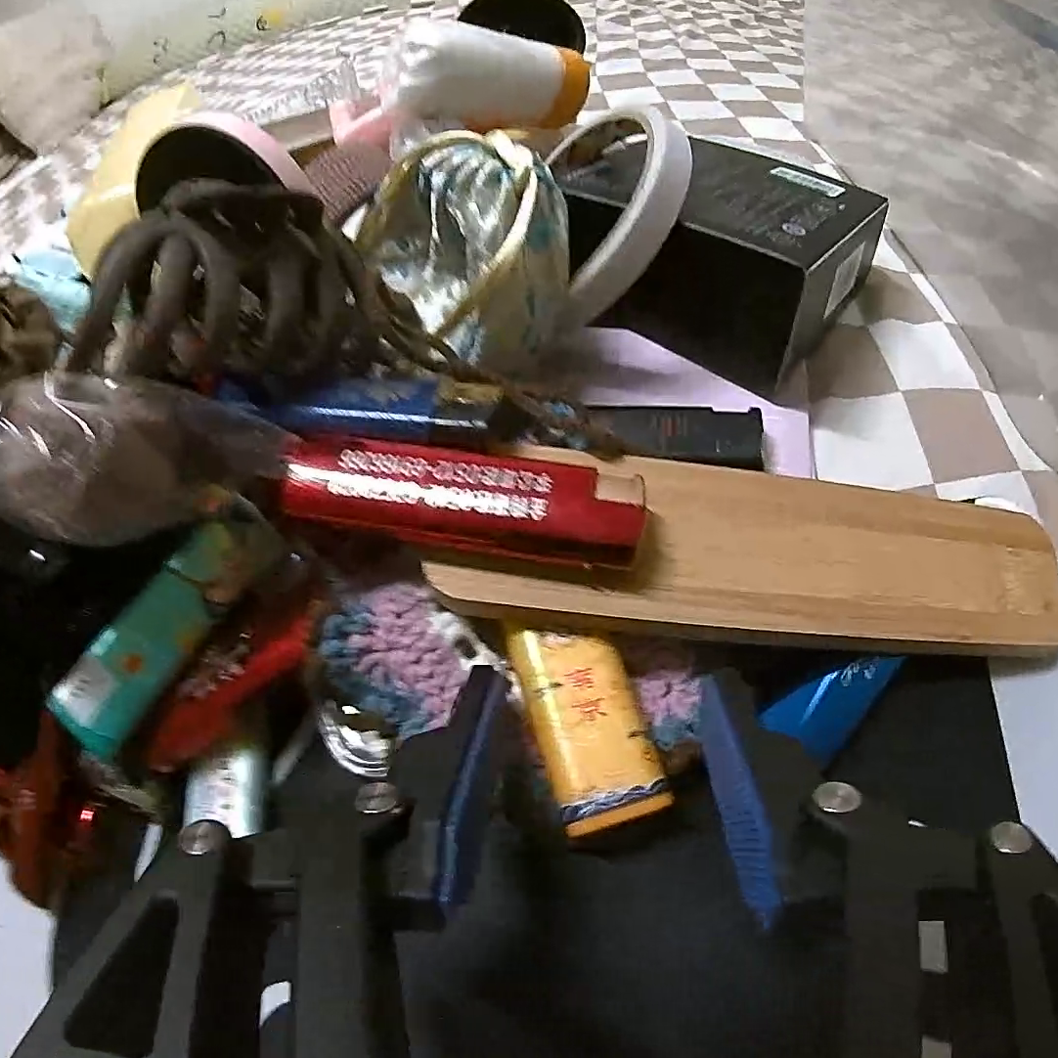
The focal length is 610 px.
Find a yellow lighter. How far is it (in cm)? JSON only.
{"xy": [591, 724], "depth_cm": 11.7}
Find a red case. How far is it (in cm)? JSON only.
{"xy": [463, 499], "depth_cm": 11.8}
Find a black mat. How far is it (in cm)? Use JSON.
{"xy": [620, 983], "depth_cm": 10.0}
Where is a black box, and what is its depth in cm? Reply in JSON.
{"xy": [757, 249], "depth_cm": 14.6}
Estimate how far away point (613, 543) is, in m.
0.118
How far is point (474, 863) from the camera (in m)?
0.078
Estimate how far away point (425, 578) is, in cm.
12.9
